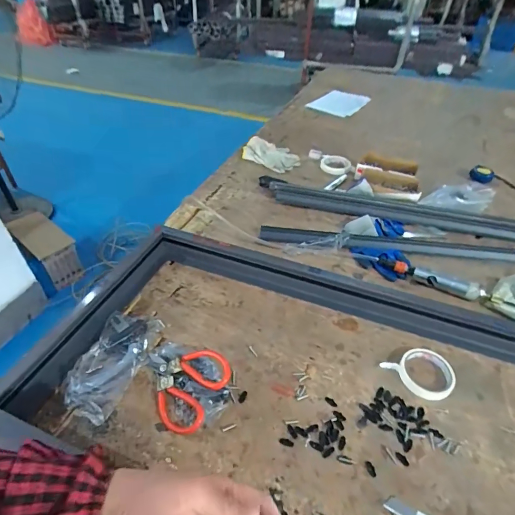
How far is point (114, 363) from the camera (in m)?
0.614
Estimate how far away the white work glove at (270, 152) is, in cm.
123.8
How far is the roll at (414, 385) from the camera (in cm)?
62.8
